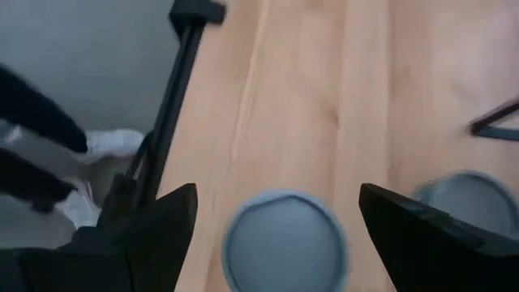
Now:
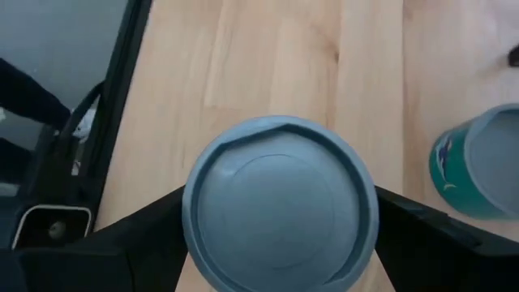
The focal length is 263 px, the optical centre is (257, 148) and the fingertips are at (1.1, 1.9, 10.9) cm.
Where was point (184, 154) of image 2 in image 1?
[215, 198]
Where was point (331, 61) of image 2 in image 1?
[332, 124]
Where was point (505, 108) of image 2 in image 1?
[463, 174]
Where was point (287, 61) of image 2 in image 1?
[298, 123]
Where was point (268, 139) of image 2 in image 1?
[278, 203]
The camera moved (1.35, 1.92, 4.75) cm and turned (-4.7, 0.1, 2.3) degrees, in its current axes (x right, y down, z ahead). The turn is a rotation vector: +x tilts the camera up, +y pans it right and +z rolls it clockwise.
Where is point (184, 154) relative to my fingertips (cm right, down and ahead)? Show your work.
In image 1: (215, 198)
Lens distortion: small
Without the rotation = (215, 198) rotated by (4.7, -0.1, -2.3) degrees = (217, 178)
Shift in x = 217 - 184 = 33 px
Pixels from centre = 217 - 257 = -40 px
Depth = (focal length * move right - pixels from centre * move ahead) / shift = (263 * 1.35 - (-40) * 4.75) / 33 = (355.05 - (-190)) / 33 = 545.05 / 33 = 16.5 cm
Right of the camera = (x - centre x) * depth / focal length = (184 - 257) * 16.5 / 263 = -4.6 cm
Down from the camera = (y - centre y) * depth / focal length = (154 - 148) * 16.5 / 263 = 0.4 cm
Offset = (right, down, depth) - fingertips = (-4.6, 0.4, 16.5) - (1.1, 1.9, 10.9) = (-5.7, -1.5, 5.6) cm
Would the fingertips close on that exact spot? no
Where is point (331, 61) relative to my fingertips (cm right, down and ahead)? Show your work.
In image 1: (332, 124)
Lens distortion: small
Without the rotation = (332, 124) rotated by (4.7, -0.1, -2.3) degrees = (331, 99)
Shift in y = 99 - 61 = 38 px
Pixels from centre = 99 - 148 = -49 px
Depth = (focal length * move down - pixels from centre * move ahead) / shift = (263 * 1.92 - (-49) * 4.75) / 38 = (504.96 - (-232.75)) / 38 = 737.71 / 38 = 19.4 cm
Right of the camera = (x - centre x) * depth / focal length = (331 - 257) * 19.4 / 263 = 5.5 cm
Down from the camera = (y - centre y) * depth / focal length = (61 - 148) * 19.4 / 263 = -6.4 cm
Offset = (right, down, depth) - fingertips = (5.5, -6.4, 19.4) - (1.1, 1.9, 10.9) = (4.4, -8.3, 8.5) cm
Would the fingertips close on that exact spot? no
